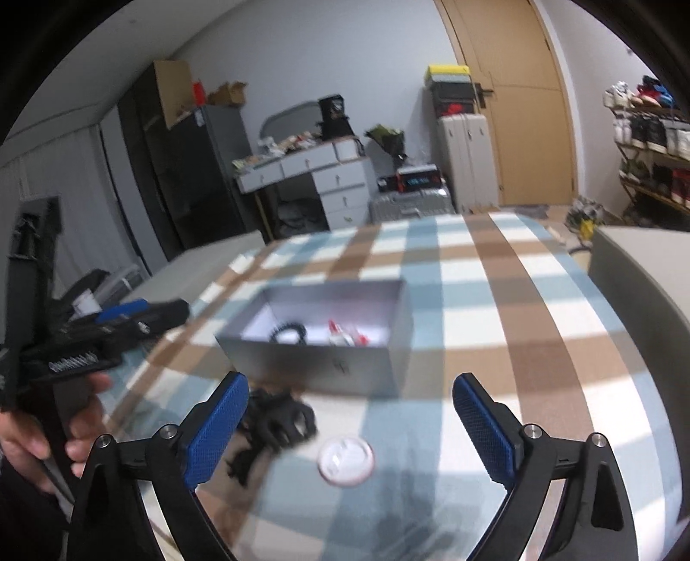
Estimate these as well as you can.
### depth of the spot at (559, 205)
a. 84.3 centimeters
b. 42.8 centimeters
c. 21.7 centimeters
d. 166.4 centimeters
d

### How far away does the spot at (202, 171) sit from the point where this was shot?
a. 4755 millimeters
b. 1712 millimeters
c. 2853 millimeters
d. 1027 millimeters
b

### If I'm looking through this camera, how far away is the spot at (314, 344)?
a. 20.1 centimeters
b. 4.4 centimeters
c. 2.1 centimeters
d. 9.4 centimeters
a

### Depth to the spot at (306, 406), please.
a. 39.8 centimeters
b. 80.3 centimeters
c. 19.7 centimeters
c

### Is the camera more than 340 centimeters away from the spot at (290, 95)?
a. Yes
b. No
b

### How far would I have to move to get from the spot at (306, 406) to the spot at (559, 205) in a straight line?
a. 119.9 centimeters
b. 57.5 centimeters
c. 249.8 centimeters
c

